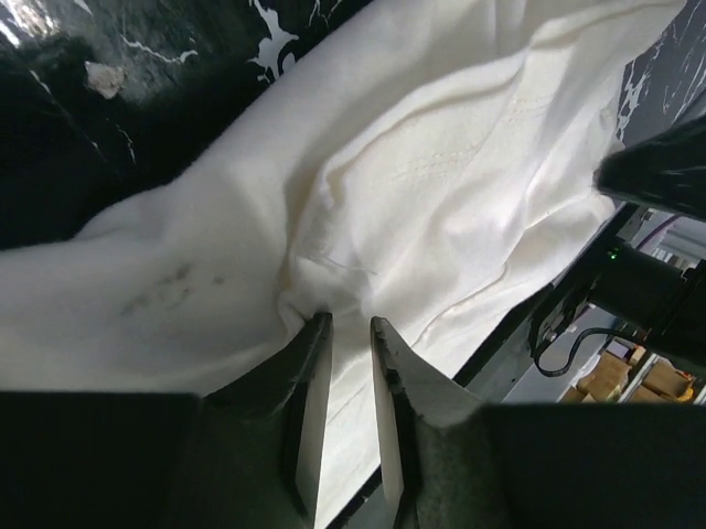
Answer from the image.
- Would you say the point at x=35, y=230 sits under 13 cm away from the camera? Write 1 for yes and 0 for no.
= 1
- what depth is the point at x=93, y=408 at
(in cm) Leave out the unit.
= 3.4
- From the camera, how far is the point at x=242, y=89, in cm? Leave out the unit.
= 9.4
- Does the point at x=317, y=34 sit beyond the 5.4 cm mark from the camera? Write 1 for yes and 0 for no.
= 1
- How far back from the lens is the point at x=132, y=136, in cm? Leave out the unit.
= 8.4
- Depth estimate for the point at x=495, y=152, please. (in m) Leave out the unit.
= 0.150
